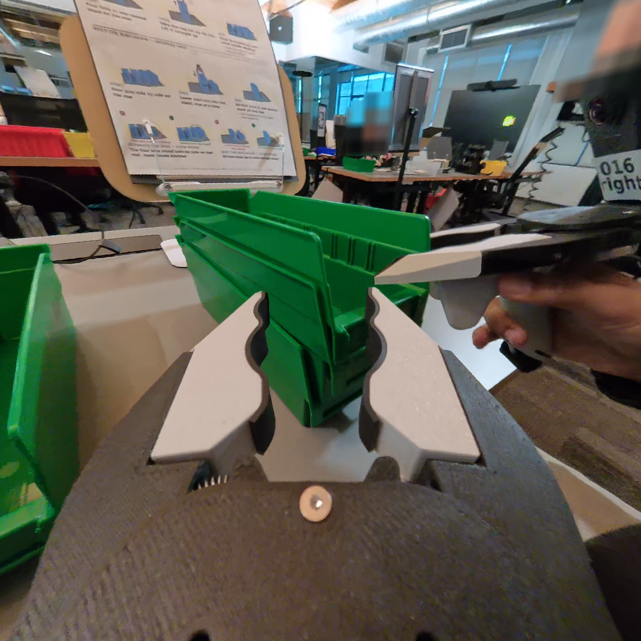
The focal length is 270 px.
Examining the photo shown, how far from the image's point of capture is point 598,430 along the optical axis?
1135mm

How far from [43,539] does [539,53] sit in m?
8.171

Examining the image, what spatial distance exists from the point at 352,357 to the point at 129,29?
0.568 metres

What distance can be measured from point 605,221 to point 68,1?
815.2cm

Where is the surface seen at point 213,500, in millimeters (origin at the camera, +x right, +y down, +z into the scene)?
(-20, 34, 50)

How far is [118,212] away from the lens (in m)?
3.164

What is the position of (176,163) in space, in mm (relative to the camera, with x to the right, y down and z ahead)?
(-226, -246, 421)

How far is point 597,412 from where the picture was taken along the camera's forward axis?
47.70 inches

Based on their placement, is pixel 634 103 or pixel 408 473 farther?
pixel 634 103

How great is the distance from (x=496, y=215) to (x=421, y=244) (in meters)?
5.166

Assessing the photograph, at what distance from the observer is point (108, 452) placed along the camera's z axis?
6.2 cm

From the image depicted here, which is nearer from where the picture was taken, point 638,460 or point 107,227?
point 638,460

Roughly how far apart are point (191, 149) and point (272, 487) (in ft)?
1.729

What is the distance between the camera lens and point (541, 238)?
156mm

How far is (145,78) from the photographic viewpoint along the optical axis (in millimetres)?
396

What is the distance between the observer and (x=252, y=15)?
1.575ft

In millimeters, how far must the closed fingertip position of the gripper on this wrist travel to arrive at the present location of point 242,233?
87

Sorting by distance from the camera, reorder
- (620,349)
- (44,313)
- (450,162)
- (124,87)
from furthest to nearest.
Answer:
(450,162), (124,87), (44,313), (620,349)

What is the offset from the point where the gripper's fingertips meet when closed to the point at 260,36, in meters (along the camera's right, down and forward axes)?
(-0.108, -0.495, 0.330)

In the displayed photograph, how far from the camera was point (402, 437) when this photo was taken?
0.216 ft

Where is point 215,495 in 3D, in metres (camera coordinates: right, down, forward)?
(-0.020, 0.033, 0.051)

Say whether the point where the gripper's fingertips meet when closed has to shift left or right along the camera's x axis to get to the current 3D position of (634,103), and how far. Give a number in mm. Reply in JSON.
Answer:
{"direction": "right", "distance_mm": 163}

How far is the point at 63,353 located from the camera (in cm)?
25.1

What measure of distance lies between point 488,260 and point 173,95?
518 mm

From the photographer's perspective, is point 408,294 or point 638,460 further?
point 638,460

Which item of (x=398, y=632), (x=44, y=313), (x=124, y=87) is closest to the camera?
(x=398, y=632)

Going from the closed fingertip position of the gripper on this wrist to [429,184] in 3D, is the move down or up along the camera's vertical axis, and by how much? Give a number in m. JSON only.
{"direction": "up", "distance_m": 1.431}
